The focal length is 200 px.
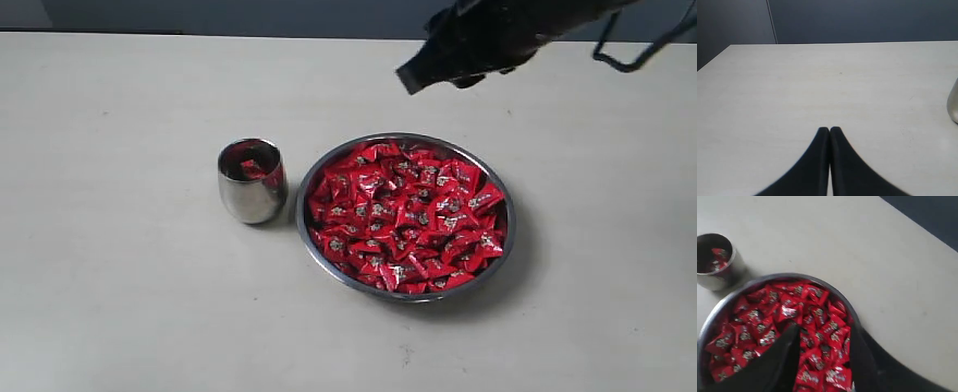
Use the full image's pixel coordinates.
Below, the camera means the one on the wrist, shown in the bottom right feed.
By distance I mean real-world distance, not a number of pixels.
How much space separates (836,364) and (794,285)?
0.140 m

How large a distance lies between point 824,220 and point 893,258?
16.1 centimetres

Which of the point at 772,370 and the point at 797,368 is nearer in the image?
the point at 772,370

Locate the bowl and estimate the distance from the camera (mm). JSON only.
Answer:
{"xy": [721, 308], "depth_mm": 289}

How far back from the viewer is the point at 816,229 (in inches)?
15.89

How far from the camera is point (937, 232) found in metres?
0.521

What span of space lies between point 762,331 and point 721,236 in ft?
0.485

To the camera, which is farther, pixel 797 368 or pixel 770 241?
pixel 770 241

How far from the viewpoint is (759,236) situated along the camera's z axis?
37.6 cm

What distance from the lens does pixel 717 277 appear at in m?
0.275

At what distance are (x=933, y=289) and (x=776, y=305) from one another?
0.996 feet

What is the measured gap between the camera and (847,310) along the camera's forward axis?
32.2 cm

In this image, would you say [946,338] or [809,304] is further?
[946,338]

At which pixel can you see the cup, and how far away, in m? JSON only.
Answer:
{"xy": [715, 262], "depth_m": 0.308}

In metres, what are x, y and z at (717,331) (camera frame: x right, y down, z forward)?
(-0.154, 0.065, 0.287)

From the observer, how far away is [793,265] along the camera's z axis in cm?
36.8

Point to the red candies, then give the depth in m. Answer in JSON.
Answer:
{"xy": [819, 319], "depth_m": 0.321}

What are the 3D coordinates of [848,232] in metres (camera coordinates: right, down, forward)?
(0.044, -0.110, 0.414)

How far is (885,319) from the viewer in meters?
0.362

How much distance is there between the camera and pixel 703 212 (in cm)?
37.5
